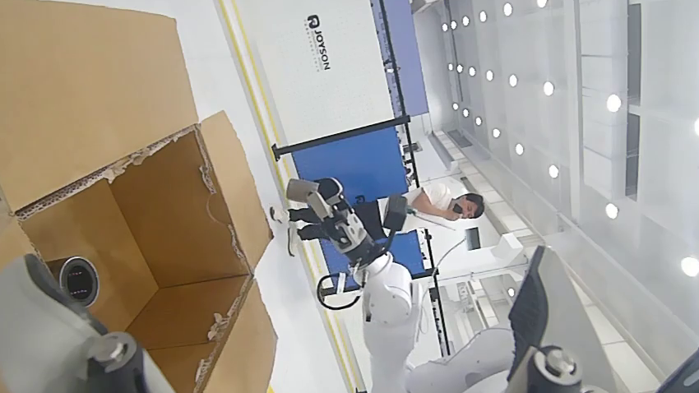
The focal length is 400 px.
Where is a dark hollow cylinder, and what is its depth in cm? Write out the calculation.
Position in the image: (79, 279)
Edges: (65, 258), (93, 301)
Span in the image = sqrt((93 - 65)**2 + (301 - 258)**2) = 51 px
Actual span ~ 5.0 cm
Depth = focal length * actual span / span in the image = 400 * 5.0 / 51 = 39.2 cm
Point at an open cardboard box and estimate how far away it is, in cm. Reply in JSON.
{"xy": [66, 75], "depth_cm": 26.7}
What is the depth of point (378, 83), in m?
2.977
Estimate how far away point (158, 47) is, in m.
0.395
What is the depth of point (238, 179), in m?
0.597
